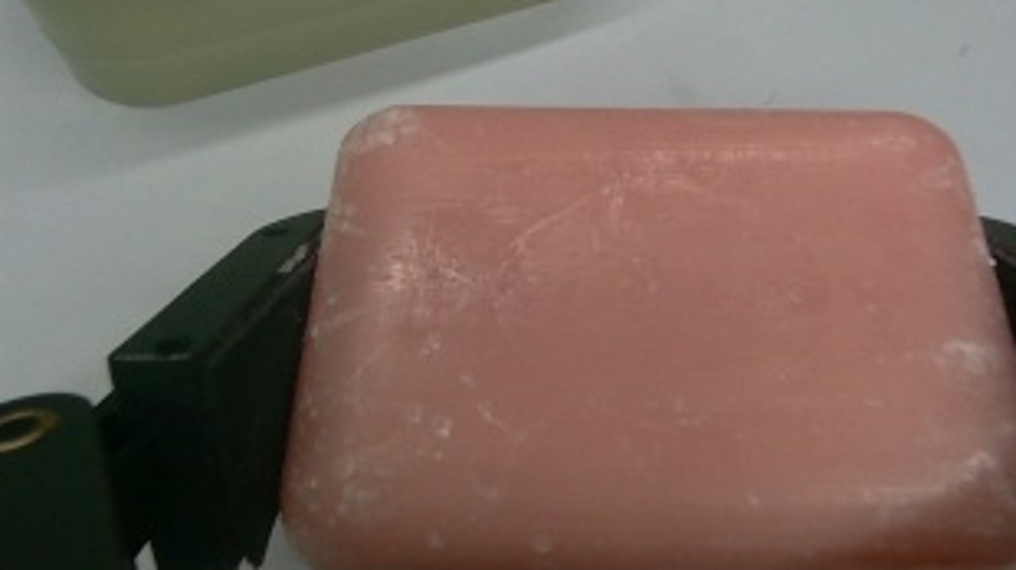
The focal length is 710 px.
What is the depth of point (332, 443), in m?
0.068
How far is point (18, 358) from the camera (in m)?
0.118
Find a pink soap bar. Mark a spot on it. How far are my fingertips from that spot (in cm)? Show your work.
Where the fingertips would meet: pixel (628, 254), depth ~ 11.4 cm
Pink soap bar: pixel (660, 371), depth ~ 7.0 cm
Ahead = object depth - fingertip depth = 7.0 - 11.4 = -4.4 cm
Right of the fingertips ~ 0.0 cm
Down from the fingertips ~ 0.9 cm
Distance = sqrt(ahead**2 + right**2 + down**2) = sqrt((-4.4)**2 + 0.0**2 + 0.9**2) = 4.5 cm
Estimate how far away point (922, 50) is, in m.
0.166
